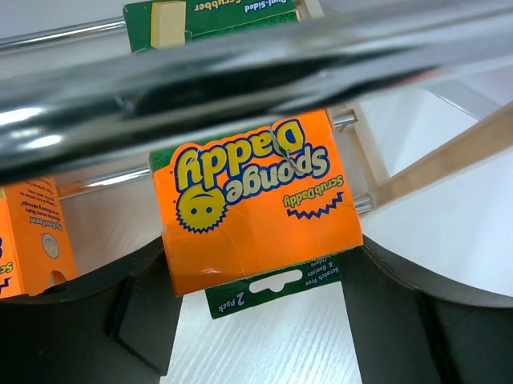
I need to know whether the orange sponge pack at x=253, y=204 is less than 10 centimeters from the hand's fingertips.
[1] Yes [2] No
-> 1
